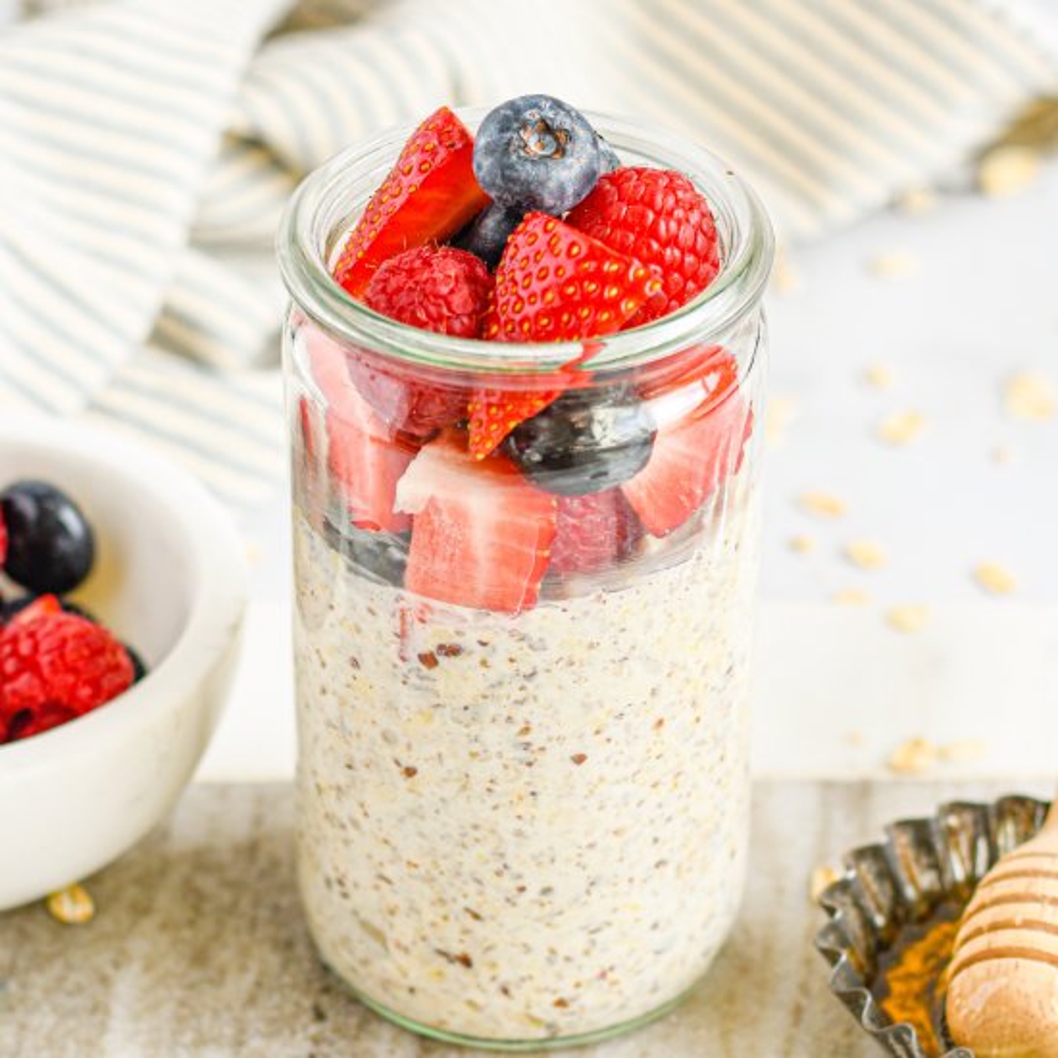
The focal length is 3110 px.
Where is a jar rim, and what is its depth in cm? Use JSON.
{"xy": [524, 358], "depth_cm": 42.8}
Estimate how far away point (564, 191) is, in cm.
43.9
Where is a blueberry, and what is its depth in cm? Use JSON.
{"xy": [585, 441], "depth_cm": 43.4}
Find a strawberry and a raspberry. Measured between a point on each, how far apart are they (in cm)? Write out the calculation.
Strawberry: at (551, 312), depth ≈ 43.2 cm
Raspberry: at (654, 231), depth ≈ 44.1 cm
Difference across the image ≈ 1.9 cm
Depth difference = 44.1 - 43.2 = 0.9 cm
Distance = sqrt(difference across the image^2 + depth difference^2) = sqrt(1.9^2 + 0.9^2) = 2.1 cm
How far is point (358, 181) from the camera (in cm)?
47.2
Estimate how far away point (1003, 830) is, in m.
0.53
